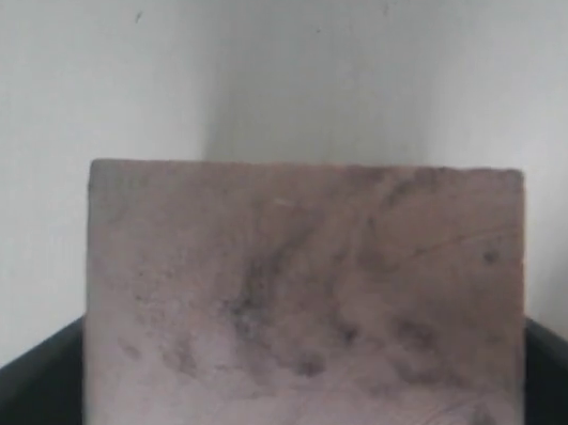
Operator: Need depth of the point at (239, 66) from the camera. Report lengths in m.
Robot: About 0.177 m
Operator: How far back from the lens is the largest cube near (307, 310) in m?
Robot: About 0.091 m
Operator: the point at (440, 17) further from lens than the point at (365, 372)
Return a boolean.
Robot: True
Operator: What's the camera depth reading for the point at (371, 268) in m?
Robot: About 0.091 m
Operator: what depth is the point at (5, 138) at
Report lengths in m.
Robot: About 0.176 m
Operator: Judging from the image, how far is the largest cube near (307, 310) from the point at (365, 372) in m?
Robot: About 0.015 m
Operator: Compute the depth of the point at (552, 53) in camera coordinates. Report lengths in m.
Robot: About 0.180 m
